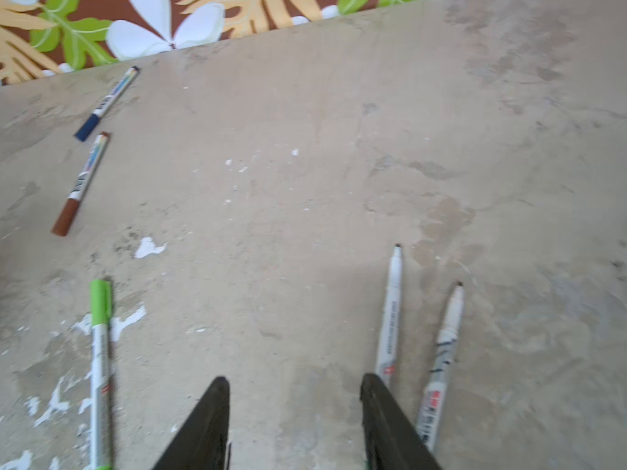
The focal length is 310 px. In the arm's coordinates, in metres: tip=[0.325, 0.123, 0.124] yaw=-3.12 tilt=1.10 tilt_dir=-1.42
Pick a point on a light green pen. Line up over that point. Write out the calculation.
Light green pen: pixel (100, 289)
Going straight down, the gripper lands at: (337, 422)
Offset right in the image ≈ -0.192 m
Offset up in the image ≈ 0.096 m
Image right, in the arm's axes = (cos(yaw), sin(yaw)) = (cos(-3.12), sin(-3.12)) = (-1.000, -0.022)
Image up, in the arm's axes = (-sin(yaw), cos(yaw)) = (0.022, -1.000)
Move = offset right × image right + offset up × image up = -0.192 × (-1.000, -0.022) + 0.096 × (0.022, -1.000) = (0.194, -0.092) m
Target = tip + move = (0.325, 0.123) + (0.194, -0.092) = (0.519, 0.031) m
Distance to move = √(0.194² + (-0.092)²) = 0.215 m
Lined up before moving (within 0.02 m)? 0.215 ≥ 0.02, so no
